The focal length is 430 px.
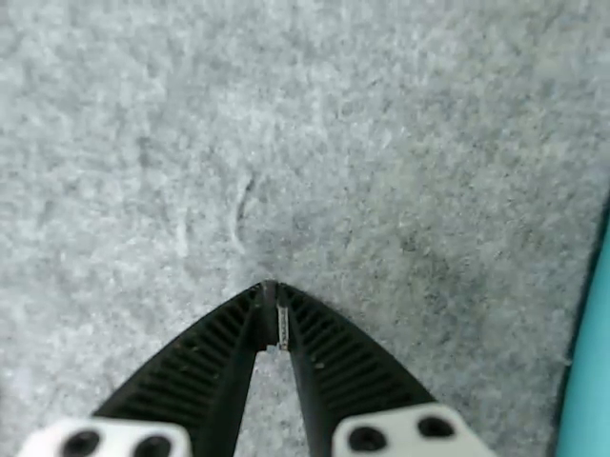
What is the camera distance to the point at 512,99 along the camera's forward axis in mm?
115

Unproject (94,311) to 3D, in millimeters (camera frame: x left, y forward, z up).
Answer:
(56, 123, -25)

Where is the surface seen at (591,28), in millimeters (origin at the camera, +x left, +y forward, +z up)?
(-77, 111, 50)

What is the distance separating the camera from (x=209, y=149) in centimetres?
11.4

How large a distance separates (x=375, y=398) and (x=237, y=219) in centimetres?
5.8

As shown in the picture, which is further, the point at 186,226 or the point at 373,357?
the point at 186,226

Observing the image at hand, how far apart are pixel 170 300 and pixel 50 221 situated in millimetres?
38

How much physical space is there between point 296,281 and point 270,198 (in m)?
0.025

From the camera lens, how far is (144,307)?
0.123m

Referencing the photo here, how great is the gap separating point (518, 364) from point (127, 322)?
11.8 centimetres

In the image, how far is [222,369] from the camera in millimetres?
93

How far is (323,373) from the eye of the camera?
9.1 cm

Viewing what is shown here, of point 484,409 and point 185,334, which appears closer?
point 185,334

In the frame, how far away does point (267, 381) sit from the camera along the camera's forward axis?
0.130 m

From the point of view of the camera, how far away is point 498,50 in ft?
0.367

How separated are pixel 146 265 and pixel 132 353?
1.08 inches

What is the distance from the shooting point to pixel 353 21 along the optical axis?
10.9 centimetres

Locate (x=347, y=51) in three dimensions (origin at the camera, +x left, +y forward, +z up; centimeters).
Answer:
(-1.4, 11.0, 4.3)

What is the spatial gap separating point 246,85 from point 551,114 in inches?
3.20

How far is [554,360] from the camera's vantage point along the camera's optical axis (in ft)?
0.442
